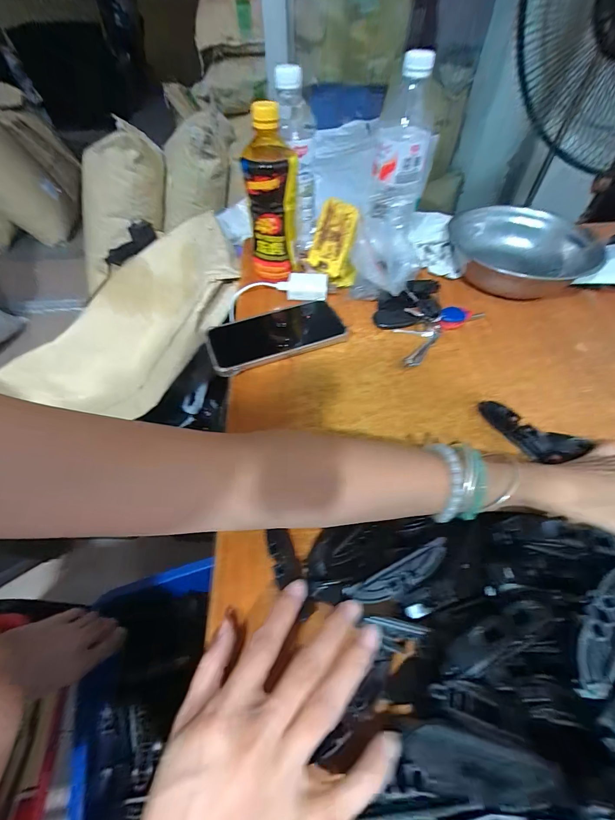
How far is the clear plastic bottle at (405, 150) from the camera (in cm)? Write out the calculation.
Endpoints: (417, 49), (395, 225)
Physical size ~ 23.9 cm
Size in the image = sqrt((417 - 395)**2 + (225 - 49)**2) = 177 px
Focal length ~ 330 px
Depth = focal length * physical size / size in the image = 330 * 23.9 / 177 = 44.6 cm
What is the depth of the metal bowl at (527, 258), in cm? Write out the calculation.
Endpoints: (450, 249), (606, 249)
Physical size ~ 23.1 cm
Size in the image = 606 - 450 = 156 px
Depth = focal length * physical size / size in the image = 330 * 23.1 / 156 = 48.9 cm
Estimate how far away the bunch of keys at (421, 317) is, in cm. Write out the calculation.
Endpoints: (406, 367), (478, 313)
Physical size ~ 11.6 cm
Size in the image = sqrt((478 - 406)**2 + (367 - 313)**2) = 90 px
Depth = focal length * physical size / size in the image = 330 * 11.6 / 90 = 42.5 cm
